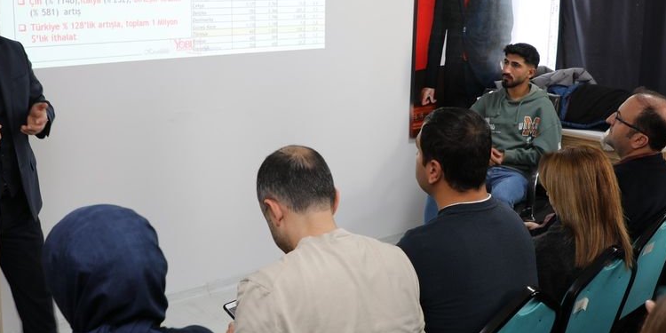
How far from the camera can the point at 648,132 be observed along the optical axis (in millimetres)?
3010

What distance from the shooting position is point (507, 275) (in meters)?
2.04

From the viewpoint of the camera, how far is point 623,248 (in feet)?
7.88

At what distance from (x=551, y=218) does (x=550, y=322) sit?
88cm

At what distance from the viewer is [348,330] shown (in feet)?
5.43

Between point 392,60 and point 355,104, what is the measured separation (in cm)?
38

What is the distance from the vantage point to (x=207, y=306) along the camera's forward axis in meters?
3.89

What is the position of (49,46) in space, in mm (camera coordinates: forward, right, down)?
(3316, -1178, -498)

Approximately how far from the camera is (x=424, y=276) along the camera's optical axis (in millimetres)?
1991

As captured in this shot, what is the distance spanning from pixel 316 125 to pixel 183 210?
0.92m

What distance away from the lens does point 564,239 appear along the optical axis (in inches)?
97.8

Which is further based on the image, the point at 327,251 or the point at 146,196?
the point at 146,196

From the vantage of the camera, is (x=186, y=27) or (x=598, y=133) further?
(x=598, y=133)

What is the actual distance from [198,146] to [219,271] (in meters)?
0.69

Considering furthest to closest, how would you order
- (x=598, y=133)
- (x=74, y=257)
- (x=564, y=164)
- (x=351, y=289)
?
1. (x=598, y=133)
2. (x=564, y=164)
3. (x=351, y=289)
4. (x=74, y=257)

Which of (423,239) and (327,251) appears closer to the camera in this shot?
(327,251)

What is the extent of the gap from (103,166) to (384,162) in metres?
1.85

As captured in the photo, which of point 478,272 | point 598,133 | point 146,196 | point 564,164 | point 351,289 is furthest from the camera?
point 598,133

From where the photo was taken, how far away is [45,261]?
145 centimetres

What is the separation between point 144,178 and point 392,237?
6.02 feet

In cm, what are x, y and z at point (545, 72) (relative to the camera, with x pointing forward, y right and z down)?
(544, 146, -65)

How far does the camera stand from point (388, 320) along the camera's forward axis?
5.66 feet

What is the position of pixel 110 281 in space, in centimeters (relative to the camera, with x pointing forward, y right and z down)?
(135, -38, 20)
